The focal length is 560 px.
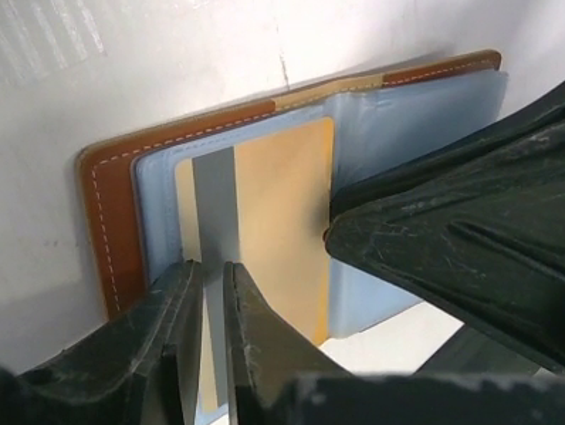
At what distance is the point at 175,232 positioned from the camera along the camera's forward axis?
14.2 centimetres

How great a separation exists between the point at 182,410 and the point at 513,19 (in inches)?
7.78

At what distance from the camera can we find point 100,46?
0.12 meters

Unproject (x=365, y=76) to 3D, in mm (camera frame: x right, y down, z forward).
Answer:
(25, -42, 173)

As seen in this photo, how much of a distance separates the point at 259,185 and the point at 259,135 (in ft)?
0.05

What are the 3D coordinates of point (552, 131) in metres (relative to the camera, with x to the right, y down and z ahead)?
(0.070, -0.021, 0.152)

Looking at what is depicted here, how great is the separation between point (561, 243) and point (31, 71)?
0.461 feet

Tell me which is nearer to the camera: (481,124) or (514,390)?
(514,390)

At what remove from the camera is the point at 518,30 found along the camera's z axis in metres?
0.23

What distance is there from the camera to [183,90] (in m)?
0.14

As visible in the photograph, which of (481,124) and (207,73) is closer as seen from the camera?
(207,73)

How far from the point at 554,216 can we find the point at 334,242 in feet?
0.19

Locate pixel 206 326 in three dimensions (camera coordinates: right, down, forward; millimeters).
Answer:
(-23, 33, 163)

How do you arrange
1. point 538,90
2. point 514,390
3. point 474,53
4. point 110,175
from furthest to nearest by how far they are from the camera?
point 538,90 → point 474,53 → point 110,175 → point 514,390

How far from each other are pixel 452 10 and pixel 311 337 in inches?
4.91

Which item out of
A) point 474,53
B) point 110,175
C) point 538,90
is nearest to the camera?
point 110,175

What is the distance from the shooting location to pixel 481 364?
1.167 feet

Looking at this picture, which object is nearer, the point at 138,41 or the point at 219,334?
the point at 138,41

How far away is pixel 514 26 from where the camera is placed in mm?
230

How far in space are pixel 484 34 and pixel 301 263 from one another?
0.378 ft

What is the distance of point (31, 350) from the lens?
13.4 centimetres

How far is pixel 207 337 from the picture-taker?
165 mm

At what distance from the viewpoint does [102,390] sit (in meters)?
0.06
